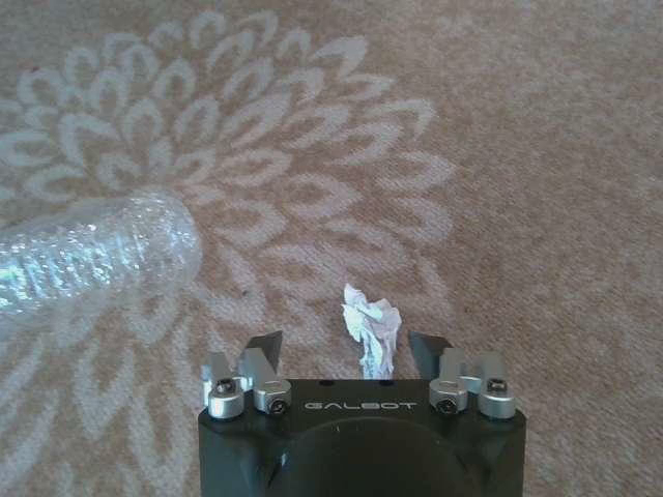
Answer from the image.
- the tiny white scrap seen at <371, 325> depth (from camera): 0.23 m
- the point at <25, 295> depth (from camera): 0.28 m
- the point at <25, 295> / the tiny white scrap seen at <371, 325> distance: 0.24 m
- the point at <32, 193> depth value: 0.32 m
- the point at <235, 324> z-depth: 0.25 m
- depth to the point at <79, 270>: 0.28 m
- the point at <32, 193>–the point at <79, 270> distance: 0.09 m
